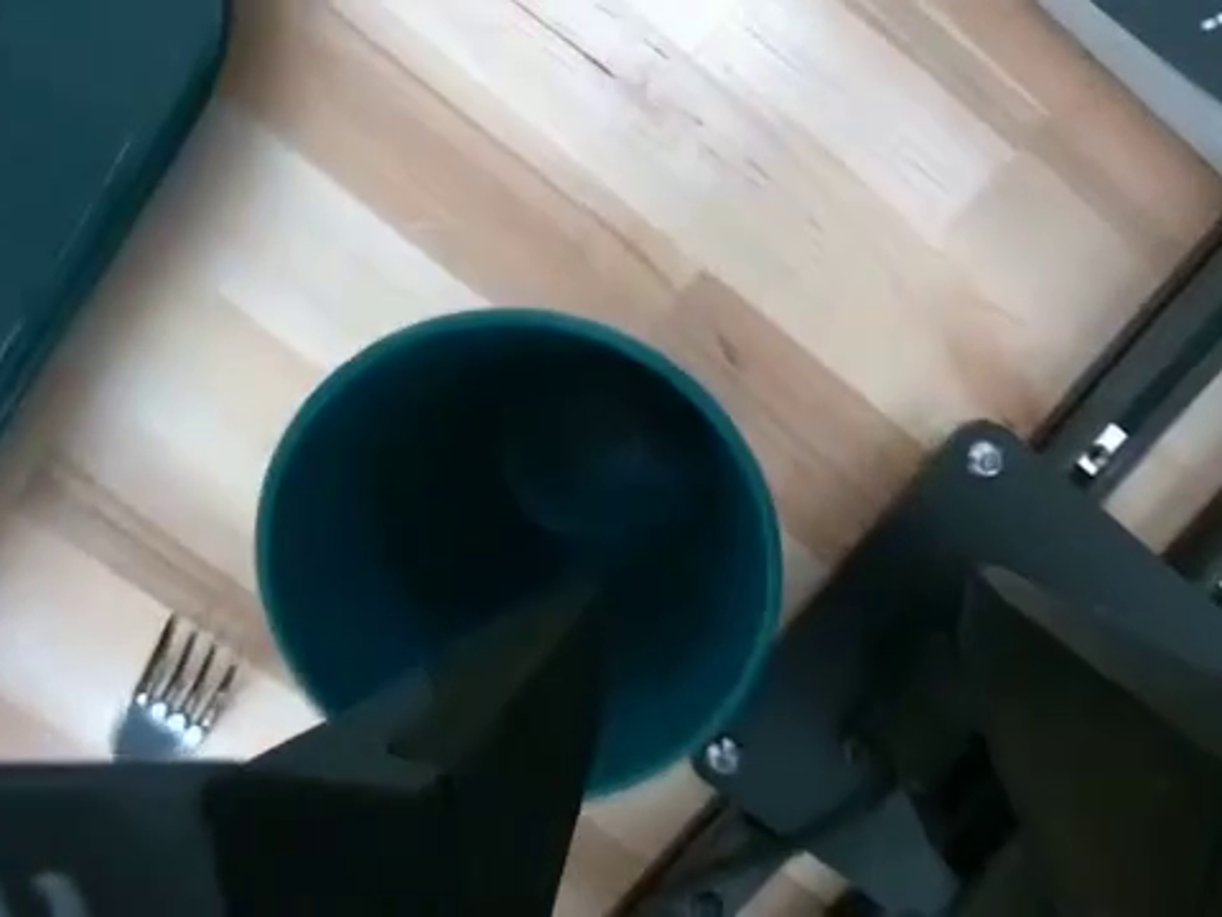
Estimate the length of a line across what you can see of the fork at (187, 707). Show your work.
True size ≈ 2.5 cm
Edge pixels: (138, 684), (214, 721)
Apparent size = √((214 - 138)² + (721 - 684)²) = 85 px
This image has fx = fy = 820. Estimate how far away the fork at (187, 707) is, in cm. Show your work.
Distance from the camera = focal length × true size / apparent size = 820 × 2.5 / 85 = 24.1 cm
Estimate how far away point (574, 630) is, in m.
0.084
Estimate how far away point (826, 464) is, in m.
0.247
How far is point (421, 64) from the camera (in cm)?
21.9
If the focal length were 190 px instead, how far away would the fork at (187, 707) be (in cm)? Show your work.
Distance from the camera = focal length × true size / apparent size = 190 × 2.5 / 85 = 5.6 cm
